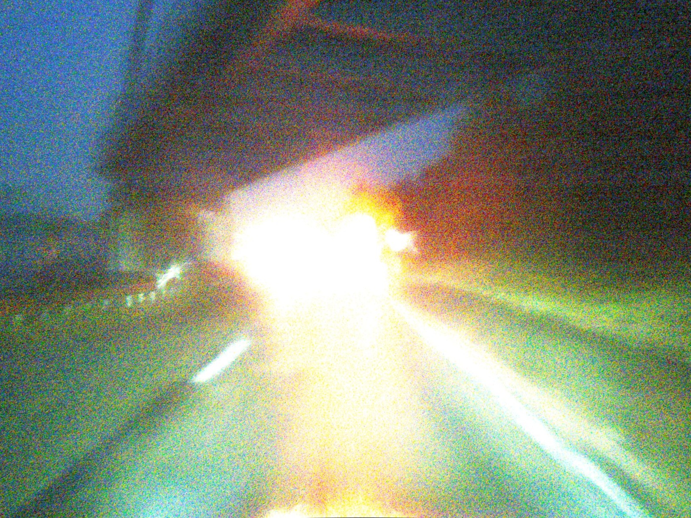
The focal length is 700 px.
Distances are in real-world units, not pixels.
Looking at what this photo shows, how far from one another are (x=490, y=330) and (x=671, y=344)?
3166 mm

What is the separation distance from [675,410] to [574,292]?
43.8 feet

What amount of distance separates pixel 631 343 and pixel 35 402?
8.38 m

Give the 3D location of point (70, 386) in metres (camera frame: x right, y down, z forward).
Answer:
(-3.23, 1.42, 8.27)

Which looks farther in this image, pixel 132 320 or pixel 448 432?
pixel 132 320

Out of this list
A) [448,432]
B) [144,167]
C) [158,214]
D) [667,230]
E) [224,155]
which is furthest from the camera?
[158,214]

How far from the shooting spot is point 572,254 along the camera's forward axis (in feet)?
85.0

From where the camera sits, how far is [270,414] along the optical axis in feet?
22.2

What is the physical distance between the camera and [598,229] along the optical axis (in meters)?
25.5

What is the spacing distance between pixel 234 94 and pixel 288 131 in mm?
7808

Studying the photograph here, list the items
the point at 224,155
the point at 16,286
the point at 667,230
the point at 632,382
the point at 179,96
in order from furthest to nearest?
the point at 16,286, the point at 224,155, the point at 179,96, the point at 667,230, the point at 632,382

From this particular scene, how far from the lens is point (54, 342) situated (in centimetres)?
1280

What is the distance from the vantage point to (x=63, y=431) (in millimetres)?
6030

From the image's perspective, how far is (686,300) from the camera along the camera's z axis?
1327 centimetres

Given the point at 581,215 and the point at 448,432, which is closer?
the point at 448,432

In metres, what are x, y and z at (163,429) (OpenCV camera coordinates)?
(-1.61, 1.44, 6.21)

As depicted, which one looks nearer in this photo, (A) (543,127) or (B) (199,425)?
(B) (199,425)

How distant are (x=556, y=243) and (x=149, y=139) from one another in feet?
56.9

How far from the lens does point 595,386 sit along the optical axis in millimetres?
7156

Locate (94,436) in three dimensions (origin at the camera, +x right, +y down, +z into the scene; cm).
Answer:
(-213, 144, 599)

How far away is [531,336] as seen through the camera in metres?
11.3

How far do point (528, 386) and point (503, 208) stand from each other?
30.2 metres

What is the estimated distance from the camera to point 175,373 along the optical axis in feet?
29.1
